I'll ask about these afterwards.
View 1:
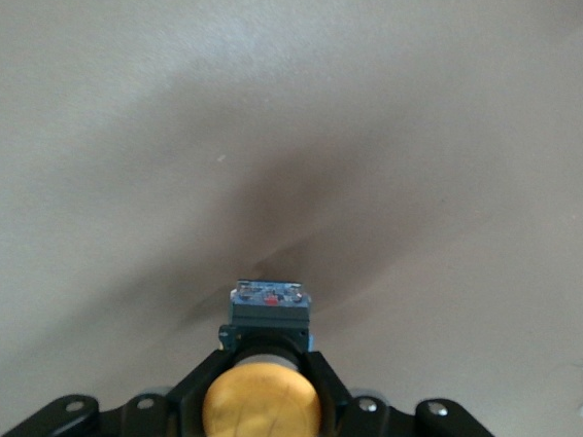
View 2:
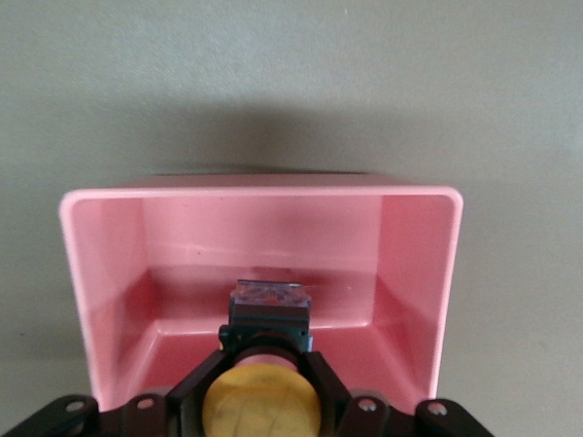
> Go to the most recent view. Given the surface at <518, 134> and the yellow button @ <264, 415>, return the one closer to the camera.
The yellow button @ <264, 415> is closer to the camera.
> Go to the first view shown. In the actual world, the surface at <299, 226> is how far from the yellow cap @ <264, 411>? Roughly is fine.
It's about 94 millimeters.
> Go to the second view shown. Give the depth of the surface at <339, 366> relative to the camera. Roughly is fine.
212 millimeters.
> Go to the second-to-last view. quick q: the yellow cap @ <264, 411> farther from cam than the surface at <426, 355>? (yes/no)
no
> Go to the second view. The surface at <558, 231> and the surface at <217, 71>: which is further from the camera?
The surface at <558, 231> is further away.
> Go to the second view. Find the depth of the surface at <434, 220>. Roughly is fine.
170 millimeters or so.
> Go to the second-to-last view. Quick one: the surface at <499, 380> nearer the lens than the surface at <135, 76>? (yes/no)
no
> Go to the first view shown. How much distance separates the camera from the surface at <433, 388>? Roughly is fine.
Close to 231 millimeters.
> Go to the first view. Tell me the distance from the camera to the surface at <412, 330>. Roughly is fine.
I'd say 219 millimeters.
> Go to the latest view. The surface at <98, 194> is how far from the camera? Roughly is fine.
Maybe 137 millimeters.
